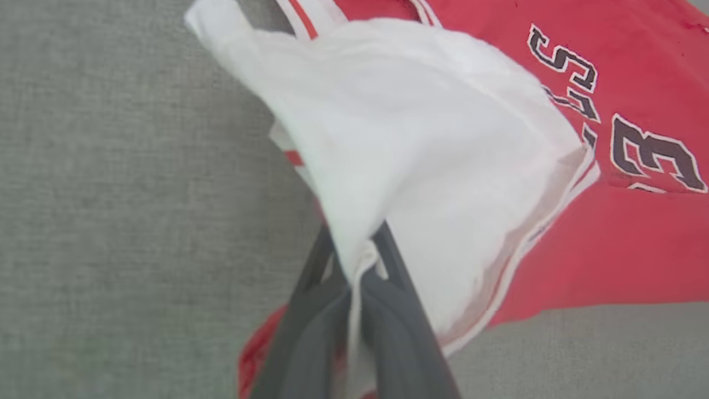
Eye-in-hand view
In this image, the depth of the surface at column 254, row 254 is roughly 0.179 m.
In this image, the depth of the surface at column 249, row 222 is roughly 0.180 m.
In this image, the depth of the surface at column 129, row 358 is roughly 0.160 m.
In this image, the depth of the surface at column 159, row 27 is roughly 0.179 m.
